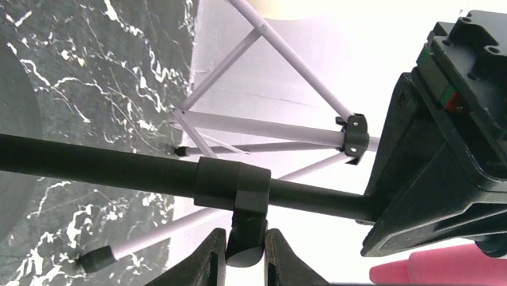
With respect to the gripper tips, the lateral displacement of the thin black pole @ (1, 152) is 10 centimetres left.
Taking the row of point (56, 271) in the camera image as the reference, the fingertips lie above it.
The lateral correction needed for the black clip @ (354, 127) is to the right.
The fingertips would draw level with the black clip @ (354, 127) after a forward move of 24 centimetres.
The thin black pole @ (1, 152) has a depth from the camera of 14 centimetres.
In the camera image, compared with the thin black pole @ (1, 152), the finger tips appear lower.
